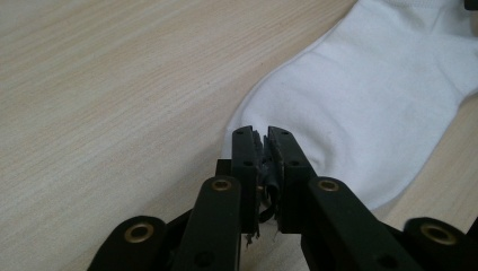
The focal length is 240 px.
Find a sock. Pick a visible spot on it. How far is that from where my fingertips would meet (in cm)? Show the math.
Where the fingertips would meet: at (261, 149), depth: about 11.2 cm
Sock: at (365, 96), depth: about 13.3 cm
Forward = object depth - fingertip depth = 13.3 - 11.2 = 2.1 cm
Right of the fingertips: about 6.0 cm
Down from the fingertips: about -2.8 cm
Distance = sqrt(forward^2 + right^2 + down^2) = sqrt(2.1^2 + 6.0^2 + (-2.8)^2) = 6.9 cm
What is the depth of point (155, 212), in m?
0.103
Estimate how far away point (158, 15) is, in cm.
14.5
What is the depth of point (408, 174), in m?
0.126
